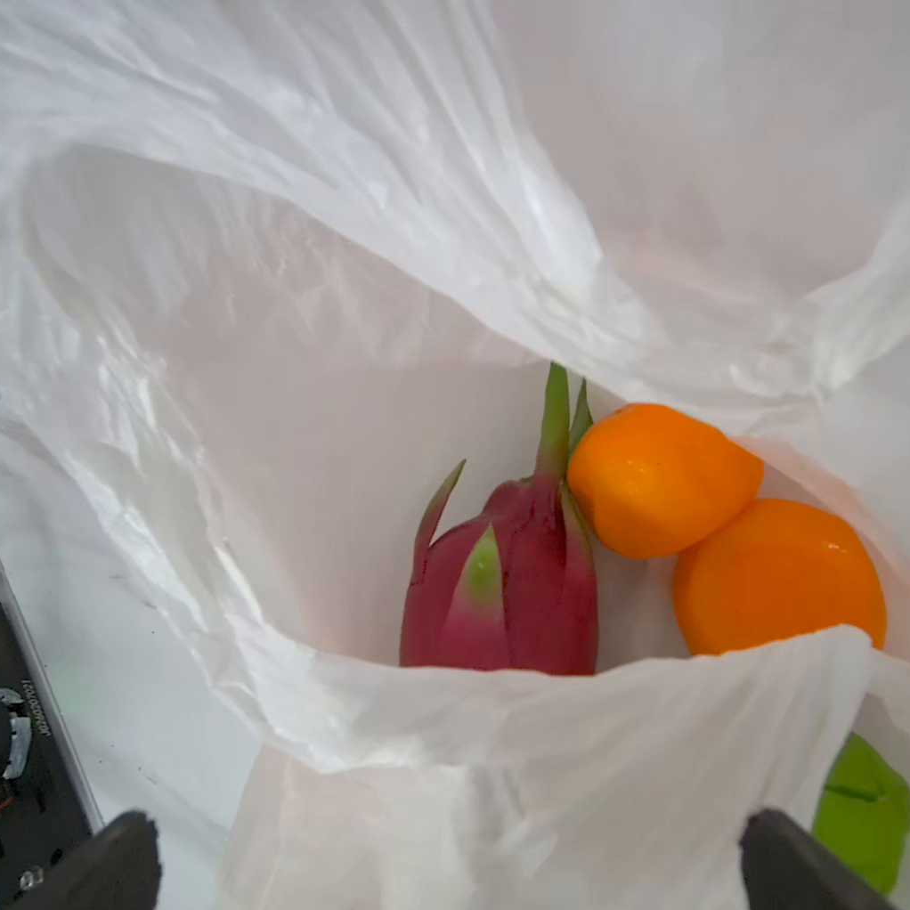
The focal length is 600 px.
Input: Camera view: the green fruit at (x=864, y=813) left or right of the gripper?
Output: right
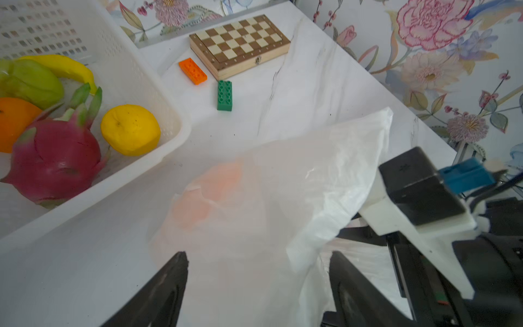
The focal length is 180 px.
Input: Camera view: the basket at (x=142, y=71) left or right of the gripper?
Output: left
